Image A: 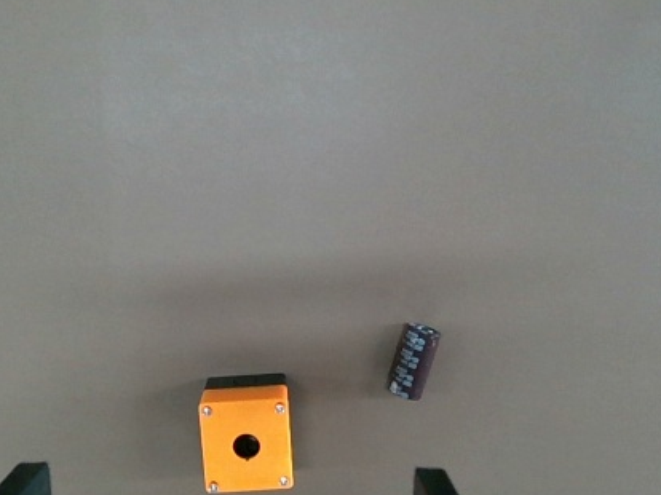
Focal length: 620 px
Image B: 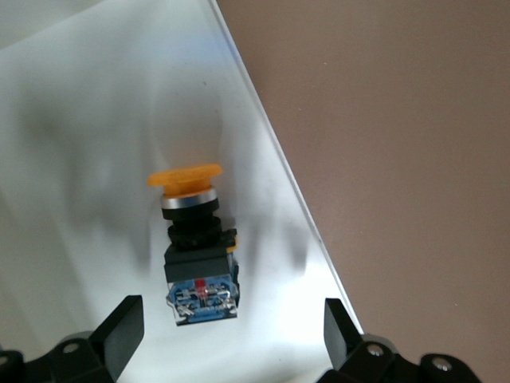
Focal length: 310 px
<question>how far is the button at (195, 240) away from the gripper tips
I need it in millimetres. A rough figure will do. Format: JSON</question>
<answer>{"result_mm": 41}</answer>
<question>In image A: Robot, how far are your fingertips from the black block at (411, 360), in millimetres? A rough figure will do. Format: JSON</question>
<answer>{"result_mm": 383}</answer>
